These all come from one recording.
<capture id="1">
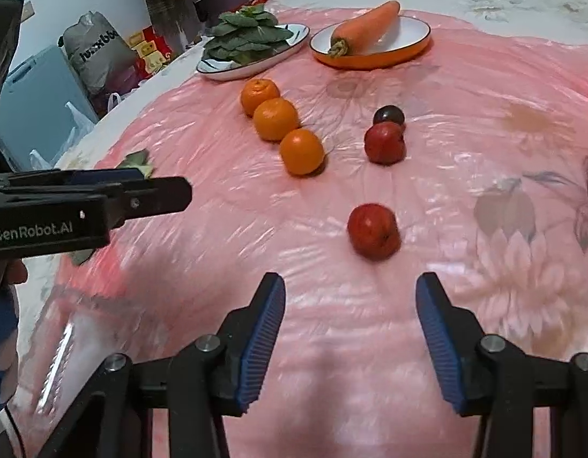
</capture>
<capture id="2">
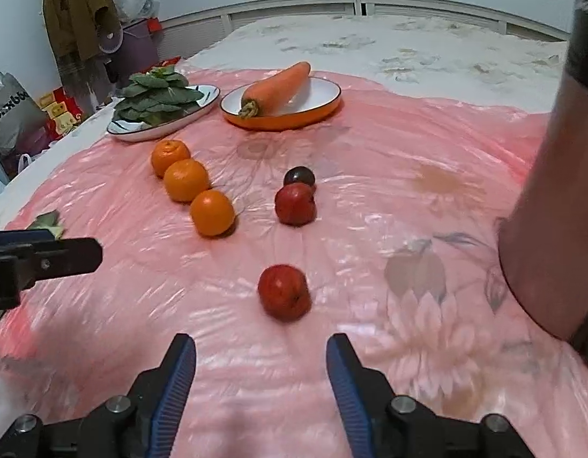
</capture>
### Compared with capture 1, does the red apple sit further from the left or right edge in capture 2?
right

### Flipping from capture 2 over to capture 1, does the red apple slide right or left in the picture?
right

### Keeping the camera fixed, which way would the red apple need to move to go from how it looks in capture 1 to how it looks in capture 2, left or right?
left

